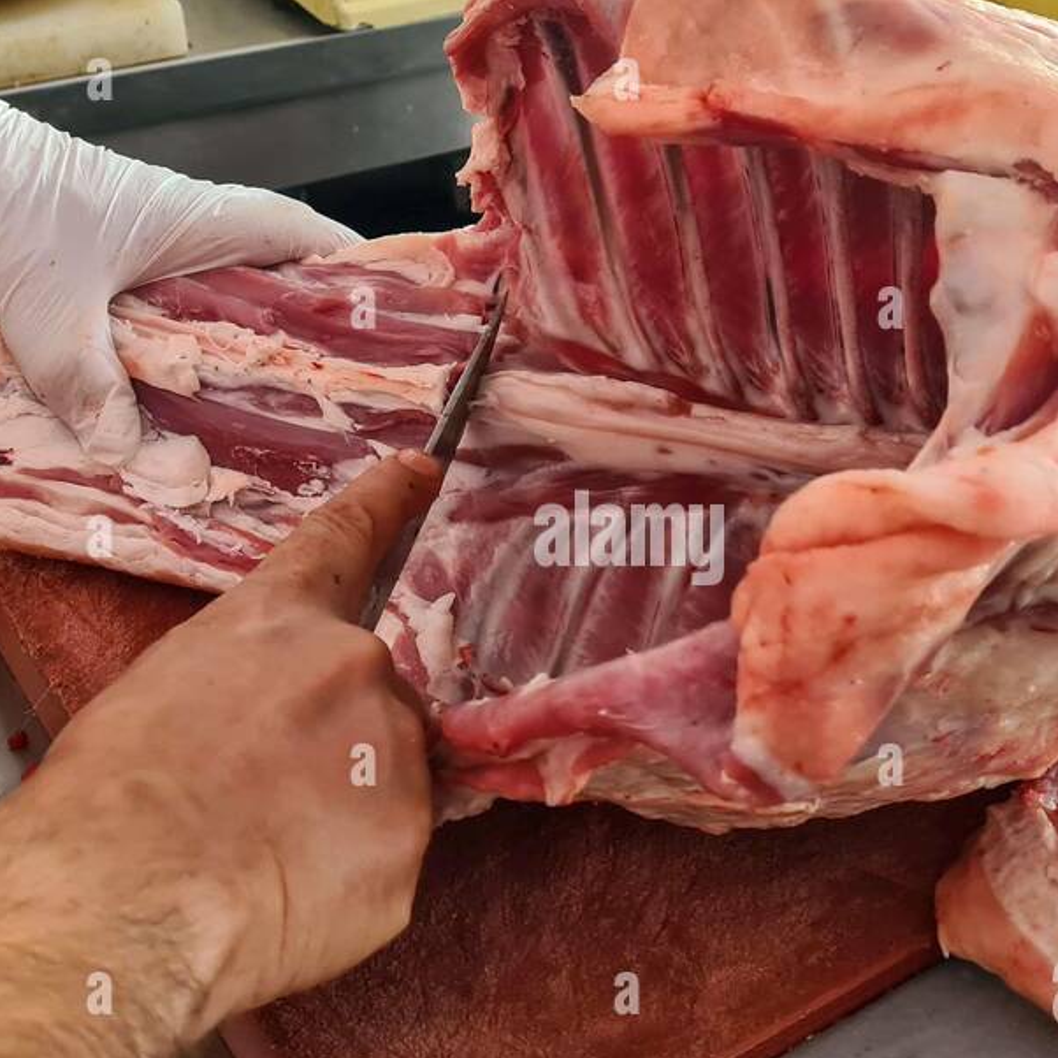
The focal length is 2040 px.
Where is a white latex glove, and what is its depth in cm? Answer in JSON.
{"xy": [55, 232], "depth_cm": 78.7}
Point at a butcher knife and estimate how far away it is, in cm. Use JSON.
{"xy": [438, 452], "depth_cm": 69.4}
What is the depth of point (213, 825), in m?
0.565
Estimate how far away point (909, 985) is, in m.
0.648
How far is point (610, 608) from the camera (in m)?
0.663
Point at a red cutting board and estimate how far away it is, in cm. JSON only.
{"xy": [559, 946], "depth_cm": 63.9}
